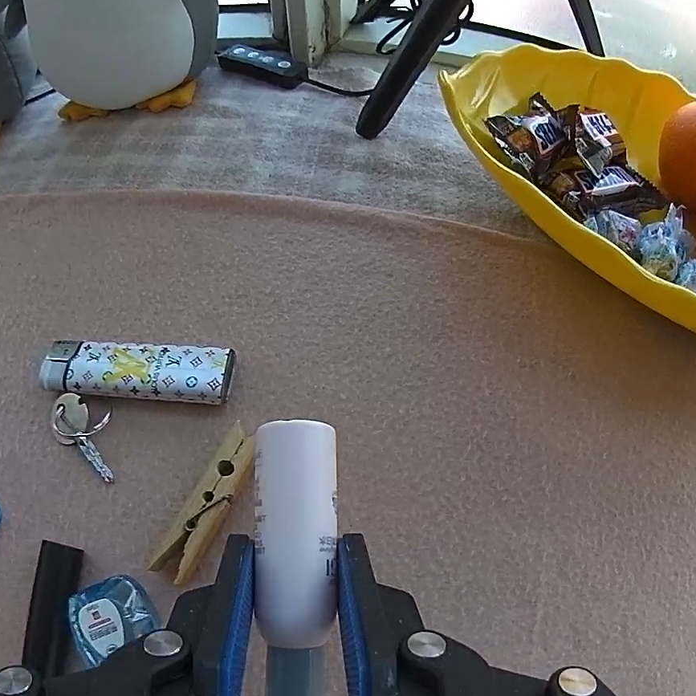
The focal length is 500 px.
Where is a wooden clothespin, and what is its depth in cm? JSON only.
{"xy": [195, 524], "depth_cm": 16.0}
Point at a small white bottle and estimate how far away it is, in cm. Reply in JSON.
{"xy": [293, 452], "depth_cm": 11.7}
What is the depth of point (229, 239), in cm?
21.7
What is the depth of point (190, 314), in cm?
20.2
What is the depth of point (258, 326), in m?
0.198
